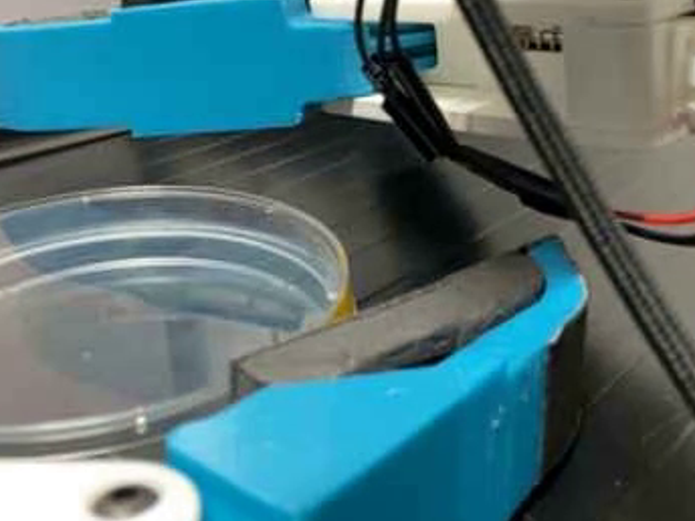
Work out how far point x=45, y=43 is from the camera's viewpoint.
9.2 in.
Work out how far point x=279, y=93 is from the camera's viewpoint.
8.8 in.
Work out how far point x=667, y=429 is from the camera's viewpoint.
6.7 in.
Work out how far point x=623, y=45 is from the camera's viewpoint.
6.6 in.
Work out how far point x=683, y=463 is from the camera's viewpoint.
6.3 in.
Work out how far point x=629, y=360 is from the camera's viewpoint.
7.4 in.
